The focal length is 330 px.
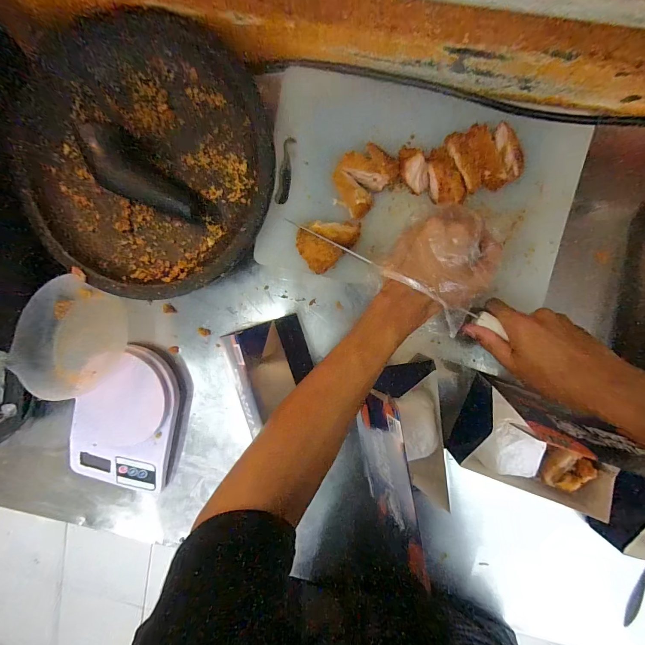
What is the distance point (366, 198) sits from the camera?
384mm

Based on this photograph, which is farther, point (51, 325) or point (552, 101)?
point (51, 325)

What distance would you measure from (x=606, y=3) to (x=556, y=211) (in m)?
0.182

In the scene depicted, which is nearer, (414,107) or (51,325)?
(414,107)

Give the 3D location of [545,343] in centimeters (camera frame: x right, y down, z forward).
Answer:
(20.2, 1.9, 30.1)

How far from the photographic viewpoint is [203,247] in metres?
0.398

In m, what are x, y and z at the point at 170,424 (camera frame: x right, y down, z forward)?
(-0.204, 0.137, 0.443)

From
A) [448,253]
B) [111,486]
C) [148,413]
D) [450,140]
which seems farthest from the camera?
[111,486]

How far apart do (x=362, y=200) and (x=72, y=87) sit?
0.350 m

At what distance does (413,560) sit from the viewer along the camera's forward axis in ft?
1.463

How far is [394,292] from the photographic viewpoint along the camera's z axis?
0.327m

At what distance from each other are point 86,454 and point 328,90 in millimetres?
569

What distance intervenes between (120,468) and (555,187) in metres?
0.652

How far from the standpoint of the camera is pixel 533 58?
33.0 centimetres

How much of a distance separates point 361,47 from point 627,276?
0.425m

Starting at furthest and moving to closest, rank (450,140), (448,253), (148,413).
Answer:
(148,413)
(450,140)
(448,253)

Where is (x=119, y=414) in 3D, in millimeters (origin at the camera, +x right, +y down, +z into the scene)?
(-270, 123, 439)

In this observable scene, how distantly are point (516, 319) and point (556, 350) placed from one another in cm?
4.3

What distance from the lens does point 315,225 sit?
0.386m

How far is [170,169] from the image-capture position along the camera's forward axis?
1.296ft

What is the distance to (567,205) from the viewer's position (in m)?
0.381

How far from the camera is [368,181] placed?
38.6 cm

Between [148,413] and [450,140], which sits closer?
[450,140]
